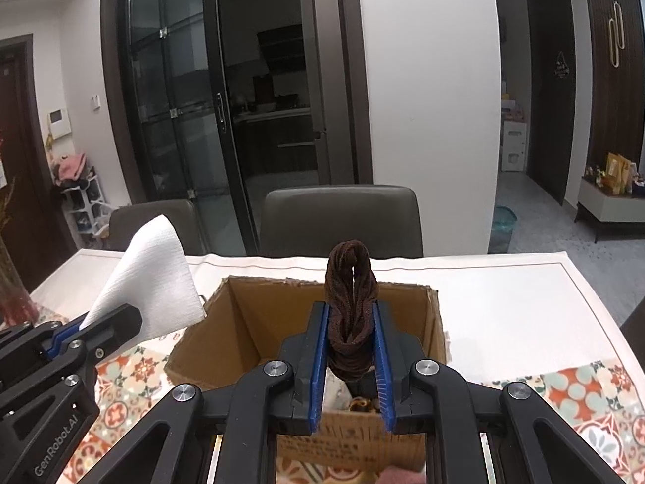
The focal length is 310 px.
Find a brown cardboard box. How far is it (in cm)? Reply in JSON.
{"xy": [252, 314], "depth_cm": 35.1}
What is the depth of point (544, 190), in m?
2.69
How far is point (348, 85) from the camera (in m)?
1.24
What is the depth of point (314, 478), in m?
0.24
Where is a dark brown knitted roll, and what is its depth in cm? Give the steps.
Location: (351, 287)
Edge pixels: (330, 310), (372, 310)
Span in the image = 372 - 330 = 42 px
Physical span ~ 1.6 cm
Depth = focal length * physical span / span in the image = 310 * 1.6 / 42 = 11.8 cm
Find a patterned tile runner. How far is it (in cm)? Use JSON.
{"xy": [126, 394], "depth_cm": 32.3}
